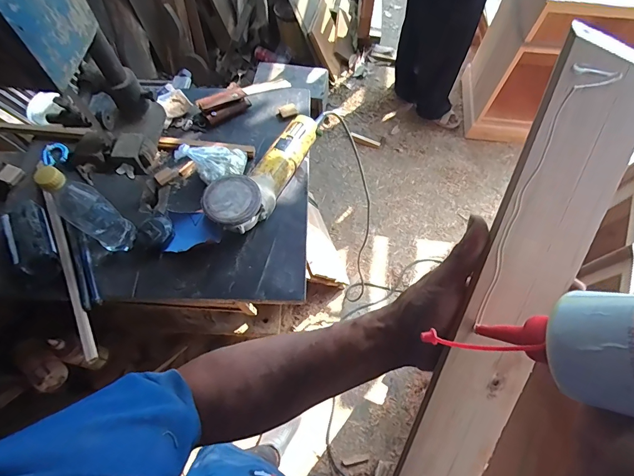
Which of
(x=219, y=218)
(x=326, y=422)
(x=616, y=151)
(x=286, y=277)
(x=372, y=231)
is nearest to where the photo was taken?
(x=616, y=151)

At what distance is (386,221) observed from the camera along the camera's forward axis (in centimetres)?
167.1

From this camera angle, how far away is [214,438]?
1.096ft

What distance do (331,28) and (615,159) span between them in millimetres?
1997

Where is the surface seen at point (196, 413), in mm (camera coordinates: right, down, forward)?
(-104, 151, 308)

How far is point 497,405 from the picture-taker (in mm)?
314

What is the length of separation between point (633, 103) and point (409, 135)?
1.730 m

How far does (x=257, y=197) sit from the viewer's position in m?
0.570

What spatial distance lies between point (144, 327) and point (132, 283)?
1.058 m

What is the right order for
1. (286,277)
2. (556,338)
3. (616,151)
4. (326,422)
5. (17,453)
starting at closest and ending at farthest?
(556,338) < (17,453) < (616,151) < (286,277) < (326,422)

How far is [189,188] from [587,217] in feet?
2.125

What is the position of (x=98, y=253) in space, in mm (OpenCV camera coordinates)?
(-409, 29, 673)

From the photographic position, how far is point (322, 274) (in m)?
1.238

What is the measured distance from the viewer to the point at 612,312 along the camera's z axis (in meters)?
0.183

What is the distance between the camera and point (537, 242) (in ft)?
0.881

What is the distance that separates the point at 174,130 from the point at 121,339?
3.730ft

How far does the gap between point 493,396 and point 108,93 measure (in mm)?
660

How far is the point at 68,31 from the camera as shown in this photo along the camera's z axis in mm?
358

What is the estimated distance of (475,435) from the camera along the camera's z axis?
1.046 feet

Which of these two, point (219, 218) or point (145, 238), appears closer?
point (219, 218)

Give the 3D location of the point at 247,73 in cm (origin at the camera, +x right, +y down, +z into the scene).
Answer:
(-38.7, -92.2, 200.8)

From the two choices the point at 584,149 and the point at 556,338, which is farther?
the point at 584,149

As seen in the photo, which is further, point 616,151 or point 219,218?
point 219,218
